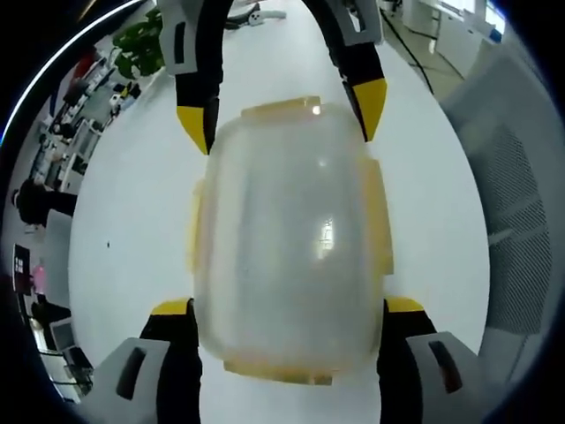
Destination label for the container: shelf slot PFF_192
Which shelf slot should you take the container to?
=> The container should go to shelf slot PFF_192.
Estimate the camera's range to the point at (414,96). Use meters.
=> 0.18m
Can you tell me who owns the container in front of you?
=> I can't tell who owns the container from this photo.
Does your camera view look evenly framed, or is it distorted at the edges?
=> The view is distorted like a fisheye lens, with a curved dark border at the edges.
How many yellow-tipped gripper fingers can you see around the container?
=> Four fingers
hey which is further back, the point at (426,145) or the white table seen at (133,203)
=> the white table seen at (133,203)
